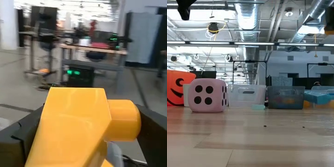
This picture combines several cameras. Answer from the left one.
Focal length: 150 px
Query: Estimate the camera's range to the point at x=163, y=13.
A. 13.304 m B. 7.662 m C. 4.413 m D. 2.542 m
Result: C
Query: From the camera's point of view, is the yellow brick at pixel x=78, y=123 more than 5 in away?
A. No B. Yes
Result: A
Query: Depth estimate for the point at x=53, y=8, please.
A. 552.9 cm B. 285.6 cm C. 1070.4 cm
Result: B
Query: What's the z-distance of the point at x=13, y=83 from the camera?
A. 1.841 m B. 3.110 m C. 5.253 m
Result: B
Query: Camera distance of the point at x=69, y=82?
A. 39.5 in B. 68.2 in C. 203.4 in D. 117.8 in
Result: D
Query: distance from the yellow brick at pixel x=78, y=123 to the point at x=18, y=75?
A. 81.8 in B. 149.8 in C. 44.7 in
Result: B
